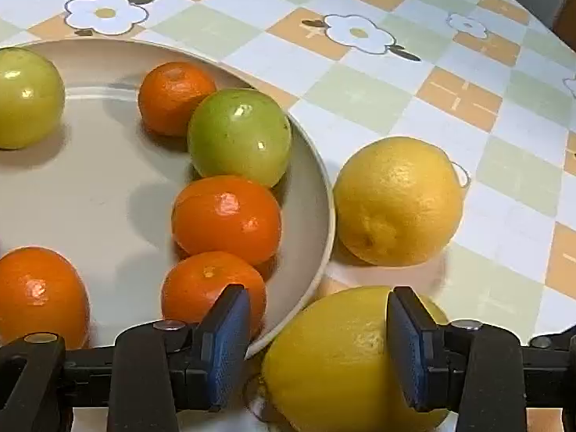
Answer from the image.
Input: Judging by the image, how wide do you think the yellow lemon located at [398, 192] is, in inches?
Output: 2.2 in
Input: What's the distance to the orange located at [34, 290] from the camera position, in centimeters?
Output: 16.8 cm
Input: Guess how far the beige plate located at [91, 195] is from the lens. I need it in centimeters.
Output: 24.4 cm
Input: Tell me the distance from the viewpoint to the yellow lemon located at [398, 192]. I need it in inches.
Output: 9.2 in
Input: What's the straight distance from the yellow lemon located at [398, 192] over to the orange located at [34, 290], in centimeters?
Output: 14.2 cm
